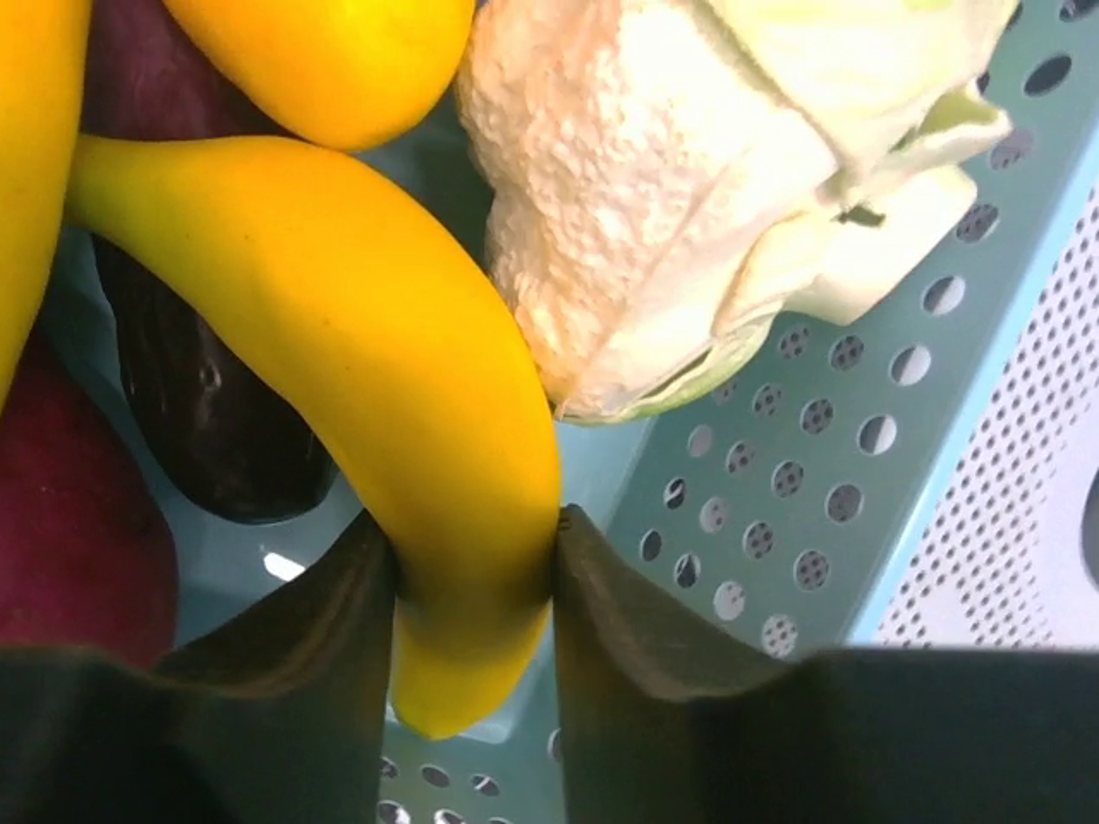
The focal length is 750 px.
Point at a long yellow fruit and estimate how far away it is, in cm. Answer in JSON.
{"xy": [333, 284], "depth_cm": 9.5}
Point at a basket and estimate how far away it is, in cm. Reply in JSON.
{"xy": [763, 493], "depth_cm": 16.3}
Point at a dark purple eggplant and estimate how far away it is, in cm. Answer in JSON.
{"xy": [237, 450], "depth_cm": 12.8}
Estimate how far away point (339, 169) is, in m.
0.099
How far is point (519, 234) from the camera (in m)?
0.108
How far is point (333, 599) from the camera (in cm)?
9.3
